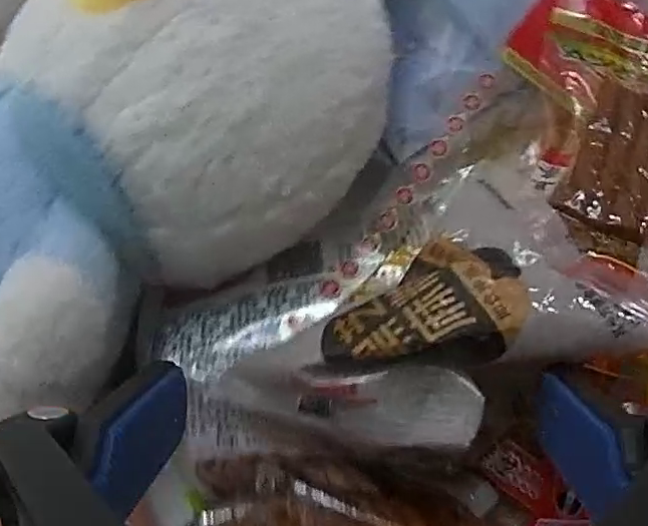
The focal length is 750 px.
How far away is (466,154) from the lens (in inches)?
8.71

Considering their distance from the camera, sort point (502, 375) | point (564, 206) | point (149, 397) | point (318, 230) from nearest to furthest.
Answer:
point (149, 397) < point (502, 375) < point (564, 206) < point (318, 230)

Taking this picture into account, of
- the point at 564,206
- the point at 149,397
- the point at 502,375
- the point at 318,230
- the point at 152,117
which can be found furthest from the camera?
the point at 318,230

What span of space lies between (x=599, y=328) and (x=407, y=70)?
11.7cm

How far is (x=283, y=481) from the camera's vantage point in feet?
0.563

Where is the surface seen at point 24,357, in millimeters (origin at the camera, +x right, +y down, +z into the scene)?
(-71, 23, 168)

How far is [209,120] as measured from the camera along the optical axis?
0.611 ft

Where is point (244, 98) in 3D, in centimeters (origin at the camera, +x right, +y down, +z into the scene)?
(-2.1, -4.2, 18.8)

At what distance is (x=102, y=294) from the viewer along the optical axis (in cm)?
18.0

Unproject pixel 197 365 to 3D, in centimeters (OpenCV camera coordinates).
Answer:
(-3.5, 2.8, 20.2)

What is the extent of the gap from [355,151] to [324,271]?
0.118 ft

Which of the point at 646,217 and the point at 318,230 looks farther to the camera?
the point at 318,230

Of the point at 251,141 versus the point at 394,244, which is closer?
the point at 251,141

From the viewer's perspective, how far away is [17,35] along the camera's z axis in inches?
8.21

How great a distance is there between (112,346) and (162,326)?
1.20 inches

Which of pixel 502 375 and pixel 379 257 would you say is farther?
pixel 379 257

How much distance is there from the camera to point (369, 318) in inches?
6.29

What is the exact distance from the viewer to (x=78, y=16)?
7.58 inches

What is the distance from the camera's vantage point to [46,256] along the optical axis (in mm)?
174

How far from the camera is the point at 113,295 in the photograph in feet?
0.609

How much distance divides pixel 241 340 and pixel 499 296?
3.20 inches

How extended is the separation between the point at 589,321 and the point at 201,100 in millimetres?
108

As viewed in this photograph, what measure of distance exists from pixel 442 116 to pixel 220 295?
87mm
